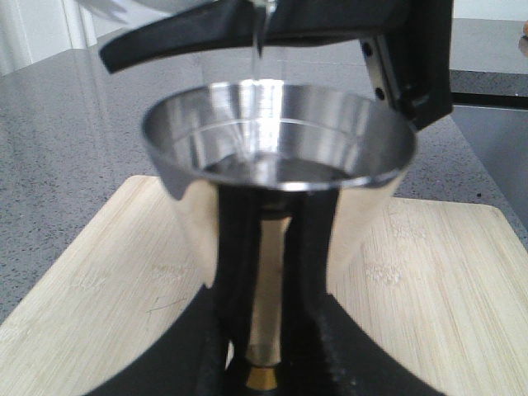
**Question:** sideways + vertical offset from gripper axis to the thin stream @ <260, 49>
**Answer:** Move the gripper 0.1 centimetres to the left and 6.7 centimetres up.

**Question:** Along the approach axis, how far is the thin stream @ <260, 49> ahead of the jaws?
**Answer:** Something like 1.1 centimetres.

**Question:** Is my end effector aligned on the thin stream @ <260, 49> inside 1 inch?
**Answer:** no

